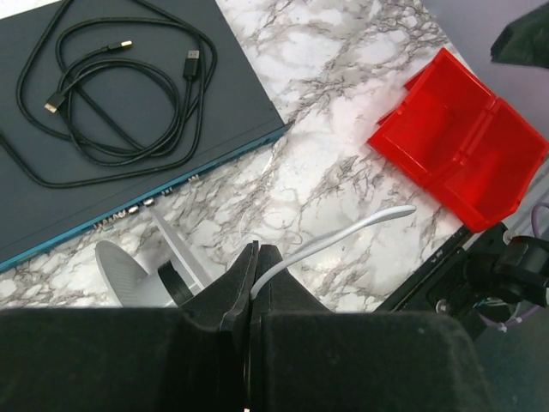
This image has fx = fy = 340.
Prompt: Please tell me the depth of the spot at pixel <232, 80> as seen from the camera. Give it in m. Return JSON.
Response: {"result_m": 0.482}

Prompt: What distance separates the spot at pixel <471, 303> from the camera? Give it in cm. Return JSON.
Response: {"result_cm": 55.6}

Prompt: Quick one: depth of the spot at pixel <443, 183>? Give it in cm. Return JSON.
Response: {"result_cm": 52.3}

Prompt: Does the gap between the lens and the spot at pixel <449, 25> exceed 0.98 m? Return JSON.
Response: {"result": false}

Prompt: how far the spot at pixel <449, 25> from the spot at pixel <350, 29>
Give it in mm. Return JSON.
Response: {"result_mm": 212}

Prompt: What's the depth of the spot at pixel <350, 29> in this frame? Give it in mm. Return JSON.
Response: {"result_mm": 581}

